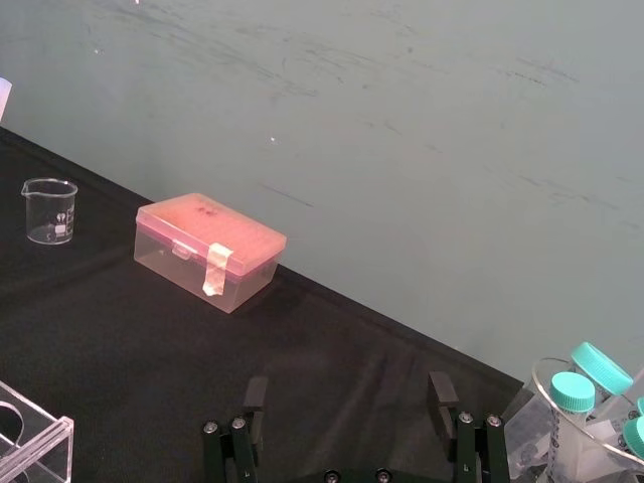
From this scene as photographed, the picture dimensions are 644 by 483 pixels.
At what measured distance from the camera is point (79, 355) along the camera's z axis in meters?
0.267

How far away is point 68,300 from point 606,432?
378 mm

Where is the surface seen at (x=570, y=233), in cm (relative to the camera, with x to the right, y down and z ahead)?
(36.6, -2.1, 59.0)

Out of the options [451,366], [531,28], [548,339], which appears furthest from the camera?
[548,339]

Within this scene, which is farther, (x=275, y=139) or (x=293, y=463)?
(x=275, y=139)

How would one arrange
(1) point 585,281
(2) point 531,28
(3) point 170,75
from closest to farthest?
(2) point 531,28, (1) point 585,281, (3) point 170,75

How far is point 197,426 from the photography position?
0.249 meters

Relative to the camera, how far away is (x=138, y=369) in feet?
0.891

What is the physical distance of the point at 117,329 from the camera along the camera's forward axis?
0.296 m

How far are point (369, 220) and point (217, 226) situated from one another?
1.206ft

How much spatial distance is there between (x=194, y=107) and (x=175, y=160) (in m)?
0.117

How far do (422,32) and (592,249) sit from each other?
1.333 feet

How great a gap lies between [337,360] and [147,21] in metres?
0.703

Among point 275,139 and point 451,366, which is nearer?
point 451,366

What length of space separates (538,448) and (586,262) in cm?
45.4

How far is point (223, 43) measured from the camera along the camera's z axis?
2.206 feet

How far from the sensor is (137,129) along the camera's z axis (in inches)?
31.16

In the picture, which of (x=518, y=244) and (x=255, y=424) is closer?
(x=255, y=424)

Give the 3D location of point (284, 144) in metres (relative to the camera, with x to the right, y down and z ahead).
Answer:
(-0.074, -0.182, 0.698)

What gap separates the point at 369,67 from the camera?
1.998 feet

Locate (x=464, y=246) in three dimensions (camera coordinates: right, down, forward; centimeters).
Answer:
(22.7, -0.3, 64.9)

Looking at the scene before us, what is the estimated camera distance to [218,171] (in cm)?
76.2

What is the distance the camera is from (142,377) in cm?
26.7
